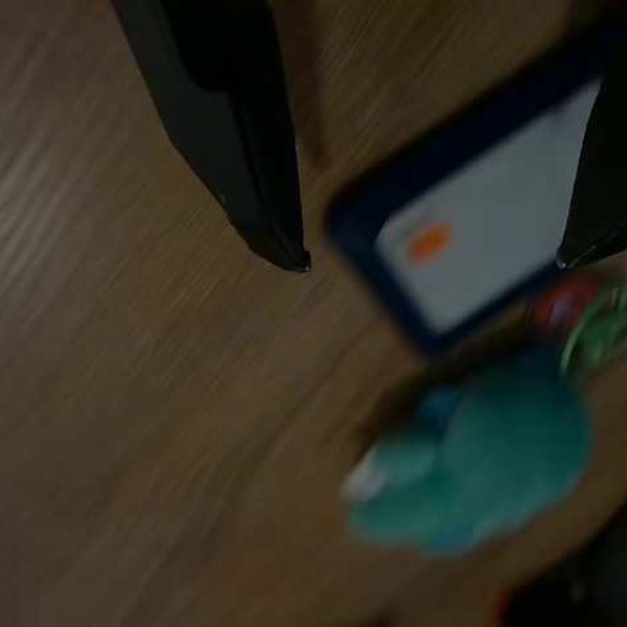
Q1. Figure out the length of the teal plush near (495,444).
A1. 0.11 m

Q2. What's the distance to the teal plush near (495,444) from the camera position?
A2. 0.20 m

